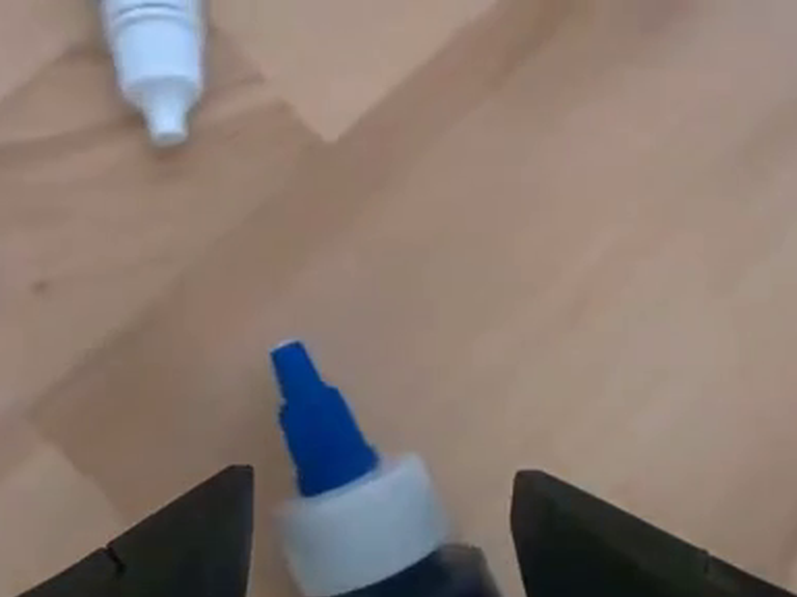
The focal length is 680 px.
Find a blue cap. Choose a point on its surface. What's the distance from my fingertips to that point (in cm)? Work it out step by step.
Where the fingertips would meet: at (398, 492), depth ≈ 10.9 cm
Blue cap: at (335, 457), depth ≈ 10.8 cm
Ahead = object depth − fingertip depth = 10.8 − 10.9 = -0.1 cm
Right of the fingertips ≈ -1.0 cm
Down from the fingertips ≈ -0.6 cm
Distance = √(ahead² + right² + down²) = √((-0.1)² + (-1.0)² + (-0.6)²) = 1.2 cm
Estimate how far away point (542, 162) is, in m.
0.147
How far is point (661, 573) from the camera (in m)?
0.069
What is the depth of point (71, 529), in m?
0.119
